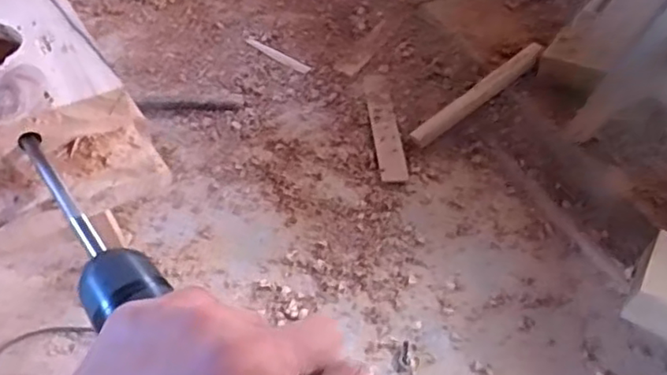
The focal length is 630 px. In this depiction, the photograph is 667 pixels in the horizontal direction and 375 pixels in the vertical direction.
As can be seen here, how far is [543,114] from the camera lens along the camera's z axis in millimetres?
1337

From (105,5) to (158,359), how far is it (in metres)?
1.63

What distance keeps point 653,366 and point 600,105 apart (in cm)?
53.5

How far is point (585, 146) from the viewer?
4.176 ft

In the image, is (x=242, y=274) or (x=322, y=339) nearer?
(x=322, y=339)

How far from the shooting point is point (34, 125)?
357mm

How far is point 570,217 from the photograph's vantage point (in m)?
1.23

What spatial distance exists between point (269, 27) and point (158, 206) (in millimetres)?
636

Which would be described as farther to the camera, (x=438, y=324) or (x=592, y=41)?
(x=592, y=41)

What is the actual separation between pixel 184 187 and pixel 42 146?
921 millimetres

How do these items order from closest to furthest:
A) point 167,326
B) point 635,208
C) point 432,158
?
point 167,326 → point 635,208 → point 432,158

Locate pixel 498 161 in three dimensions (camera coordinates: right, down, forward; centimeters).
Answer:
(34.9, -5.6, 132.8)

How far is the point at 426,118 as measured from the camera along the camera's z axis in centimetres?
139.8

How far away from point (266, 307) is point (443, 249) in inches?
13.91

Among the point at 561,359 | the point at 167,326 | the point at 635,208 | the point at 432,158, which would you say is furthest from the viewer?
the point at 432,158

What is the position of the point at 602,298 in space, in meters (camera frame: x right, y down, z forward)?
(0.474, 0.196, 1.107)

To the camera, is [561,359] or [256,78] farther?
[256,78]

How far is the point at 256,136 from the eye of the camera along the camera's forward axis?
1.38 m

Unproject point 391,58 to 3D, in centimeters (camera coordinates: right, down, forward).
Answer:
(14.2, -31.6, 154.4)

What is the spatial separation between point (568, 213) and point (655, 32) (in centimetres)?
36.6

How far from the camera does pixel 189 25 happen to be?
1636 millimetres

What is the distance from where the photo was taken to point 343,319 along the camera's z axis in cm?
109.2

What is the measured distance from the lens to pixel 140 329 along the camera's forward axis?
0.24m
